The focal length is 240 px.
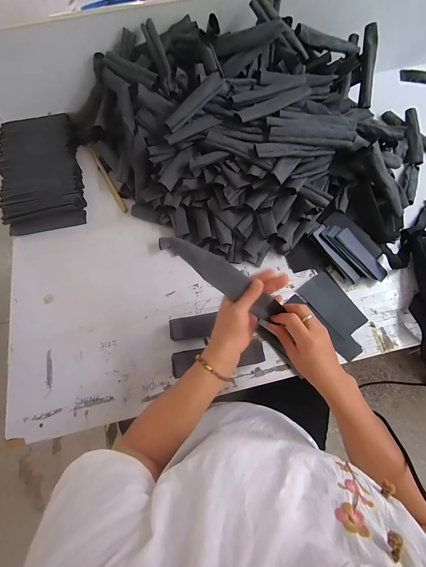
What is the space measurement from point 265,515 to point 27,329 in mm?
604

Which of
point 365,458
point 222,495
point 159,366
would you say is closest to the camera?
point 222,495

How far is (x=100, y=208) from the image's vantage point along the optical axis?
68.5cm

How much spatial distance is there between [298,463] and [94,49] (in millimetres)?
954

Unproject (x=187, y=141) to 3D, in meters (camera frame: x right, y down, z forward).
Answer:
(-0.061, -0.340, 0.584)

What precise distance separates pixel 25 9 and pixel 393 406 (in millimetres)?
3220

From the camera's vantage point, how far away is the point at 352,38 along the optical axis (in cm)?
66.3

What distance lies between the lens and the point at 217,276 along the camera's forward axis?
38.1cm

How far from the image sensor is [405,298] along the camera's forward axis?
0.58 meters

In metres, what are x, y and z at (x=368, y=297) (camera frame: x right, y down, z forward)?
(0.376, 0.034, 0.590)

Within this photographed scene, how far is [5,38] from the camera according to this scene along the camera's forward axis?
0.60 m

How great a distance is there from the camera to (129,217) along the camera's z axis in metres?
0.67

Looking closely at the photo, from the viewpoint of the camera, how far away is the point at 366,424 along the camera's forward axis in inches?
13.62

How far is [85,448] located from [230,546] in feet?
4.37

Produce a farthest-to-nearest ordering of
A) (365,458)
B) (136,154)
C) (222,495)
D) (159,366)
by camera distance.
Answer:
1. (136,154)
2. (159,366)
3. (365,458)
4. (222,495)

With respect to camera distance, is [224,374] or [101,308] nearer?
[224,374]

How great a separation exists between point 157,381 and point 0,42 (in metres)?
0.91

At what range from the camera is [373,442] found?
0.34 metres

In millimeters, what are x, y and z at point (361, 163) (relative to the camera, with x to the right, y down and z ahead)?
(356, -288, 585)

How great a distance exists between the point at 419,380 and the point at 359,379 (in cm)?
26.7

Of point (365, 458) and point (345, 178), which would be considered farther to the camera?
point (345, 178)

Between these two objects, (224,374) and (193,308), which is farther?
(193,308)

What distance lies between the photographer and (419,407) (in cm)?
120.9
